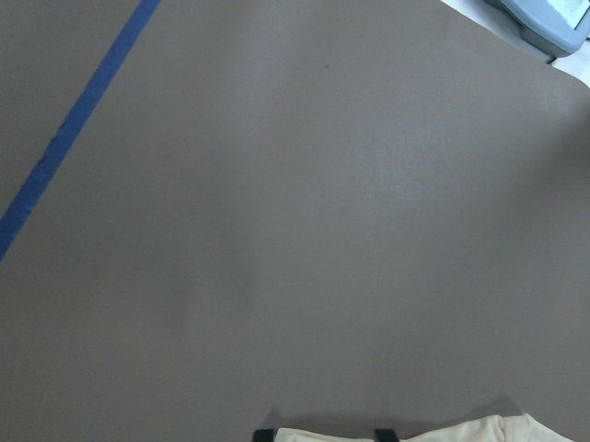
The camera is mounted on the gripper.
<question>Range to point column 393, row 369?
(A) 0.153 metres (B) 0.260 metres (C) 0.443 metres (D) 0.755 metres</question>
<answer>B</answer>
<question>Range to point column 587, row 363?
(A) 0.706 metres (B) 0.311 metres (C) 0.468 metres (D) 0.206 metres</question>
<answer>B</answer>
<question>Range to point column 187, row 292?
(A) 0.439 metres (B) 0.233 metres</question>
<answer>B</answer>
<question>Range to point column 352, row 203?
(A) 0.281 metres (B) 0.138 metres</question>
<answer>A</answer>
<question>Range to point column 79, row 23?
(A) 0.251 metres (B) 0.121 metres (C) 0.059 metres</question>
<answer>A</answer>
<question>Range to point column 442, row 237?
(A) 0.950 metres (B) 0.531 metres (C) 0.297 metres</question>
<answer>C</answer>
